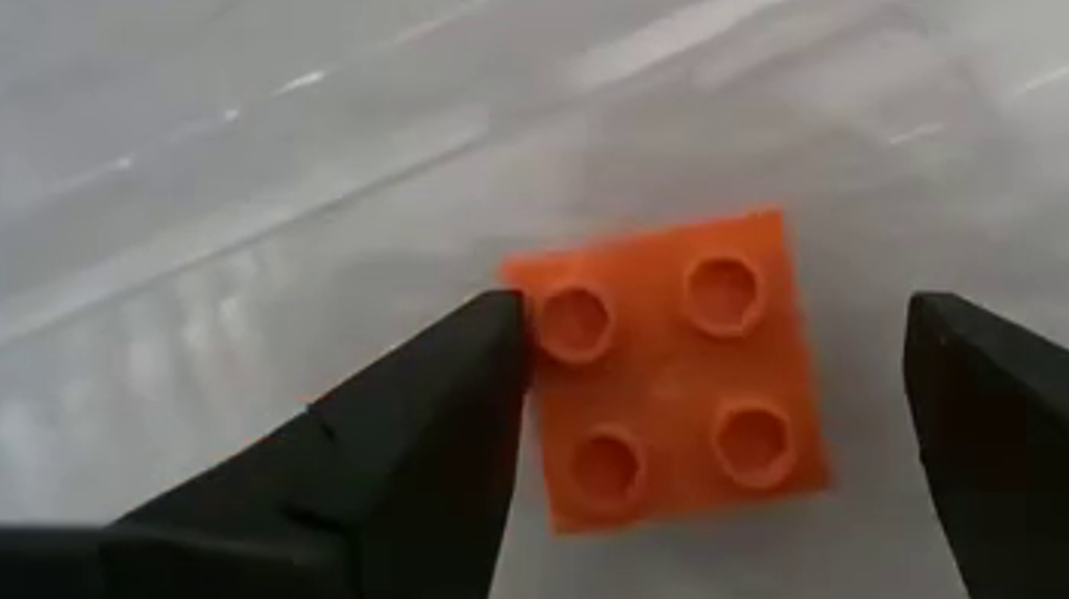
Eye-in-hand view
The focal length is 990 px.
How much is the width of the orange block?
2.9 cm.
